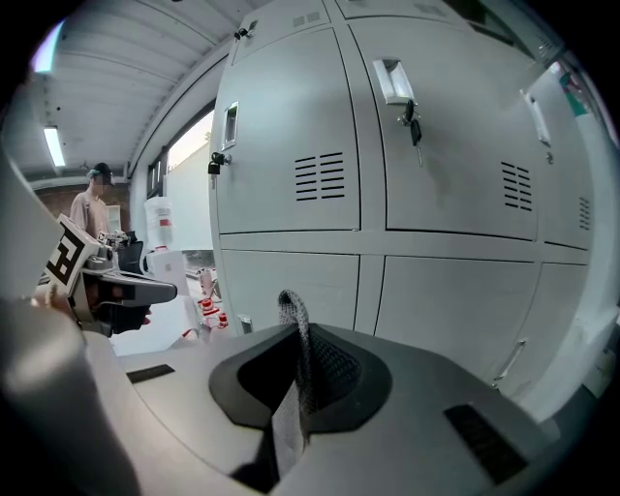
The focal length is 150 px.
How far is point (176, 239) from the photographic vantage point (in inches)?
43.34

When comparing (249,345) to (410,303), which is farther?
(410,303)

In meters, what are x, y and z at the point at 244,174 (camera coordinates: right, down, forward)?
(-0.110, -0.128, 0.222)

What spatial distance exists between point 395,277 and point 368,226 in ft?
0.241

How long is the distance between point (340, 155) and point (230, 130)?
0.232m

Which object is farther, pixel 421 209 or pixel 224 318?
pixel 224 318

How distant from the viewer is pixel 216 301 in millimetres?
992

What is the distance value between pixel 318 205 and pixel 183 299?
0.676 m

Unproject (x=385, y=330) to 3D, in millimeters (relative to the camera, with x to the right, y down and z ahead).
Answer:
(109, 117, 181)

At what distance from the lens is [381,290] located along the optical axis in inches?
6.92

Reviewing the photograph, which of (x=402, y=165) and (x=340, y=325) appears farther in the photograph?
(x=340, y=325)

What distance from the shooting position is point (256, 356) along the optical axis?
60 mm

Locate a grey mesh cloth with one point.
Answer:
(303, 337)

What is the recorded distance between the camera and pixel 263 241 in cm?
22.9

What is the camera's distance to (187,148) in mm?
1435

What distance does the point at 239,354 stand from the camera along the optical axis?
0.061m

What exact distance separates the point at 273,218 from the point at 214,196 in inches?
6.17

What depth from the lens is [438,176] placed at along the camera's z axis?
0.128m

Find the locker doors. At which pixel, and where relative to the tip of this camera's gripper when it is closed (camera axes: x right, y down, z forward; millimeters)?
(292, 145), offset (-18, -203, 78)
